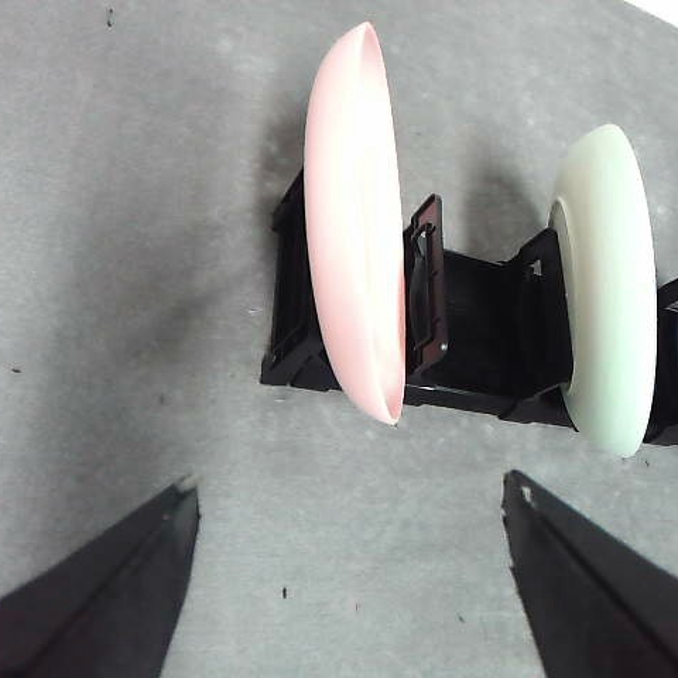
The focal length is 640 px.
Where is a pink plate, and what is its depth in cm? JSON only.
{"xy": [352, 201], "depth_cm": 25.6}
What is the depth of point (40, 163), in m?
0.372
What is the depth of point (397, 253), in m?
0.397
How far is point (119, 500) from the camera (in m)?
0.324
